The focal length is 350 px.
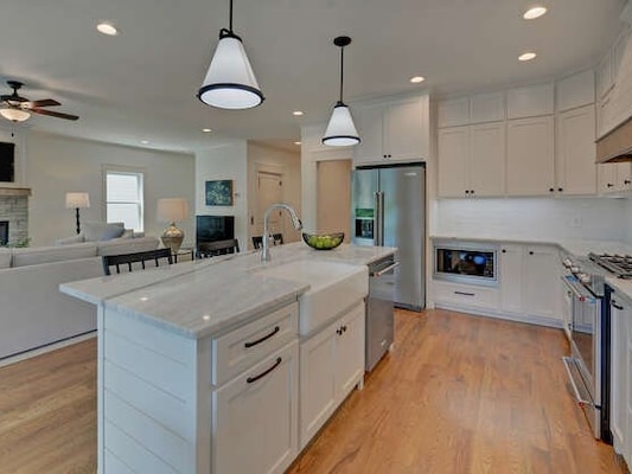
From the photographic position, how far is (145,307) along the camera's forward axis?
1.29 metres

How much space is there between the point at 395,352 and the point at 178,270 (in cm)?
206

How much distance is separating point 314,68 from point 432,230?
7.82ft

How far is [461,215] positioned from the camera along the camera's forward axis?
15.1 ft

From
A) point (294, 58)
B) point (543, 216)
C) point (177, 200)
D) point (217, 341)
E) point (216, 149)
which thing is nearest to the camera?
point (217, 341)

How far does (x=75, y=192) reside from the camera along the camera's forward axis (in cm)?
666

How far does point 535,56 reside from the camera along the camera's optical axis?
3238 mm

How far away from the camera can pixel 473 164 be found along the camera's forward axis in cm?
421

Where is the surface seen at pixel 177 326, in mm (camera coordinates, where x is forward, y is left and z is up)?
(1101, 451, -290)

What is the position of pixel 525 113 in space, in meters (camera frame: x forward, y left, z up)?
(3.93, -2.27, 1.35)

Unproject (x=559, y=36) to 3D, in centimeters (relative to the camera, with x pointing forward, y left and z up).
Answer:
(289, -192, 160)

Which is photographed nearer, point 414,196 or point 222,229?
point 414,196

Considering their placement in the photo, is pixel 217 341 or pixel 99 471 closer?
pixel 217 341

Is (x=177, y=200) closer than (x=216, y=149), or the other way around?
(x=177, y=200)

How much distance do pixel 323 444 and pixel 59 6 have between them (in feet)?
10.6

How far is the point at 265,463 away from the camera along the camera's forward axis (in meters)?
1.43

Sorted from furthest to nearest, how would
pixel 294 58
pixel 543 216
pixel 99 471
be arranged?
1. pixel 543 216
2. pixel 294 58
3. pixel 99 471

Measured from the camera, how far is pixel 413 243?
4.27 m

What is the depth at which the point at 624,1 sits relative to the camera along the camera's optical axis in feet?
7.89

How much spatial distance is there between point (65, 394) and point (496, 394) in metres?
2.94

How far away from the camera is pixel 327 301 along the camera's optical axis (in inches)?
71.0

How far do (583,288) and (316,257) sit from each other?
1.68 m

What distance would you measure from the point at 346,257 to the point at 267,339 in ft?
4.34
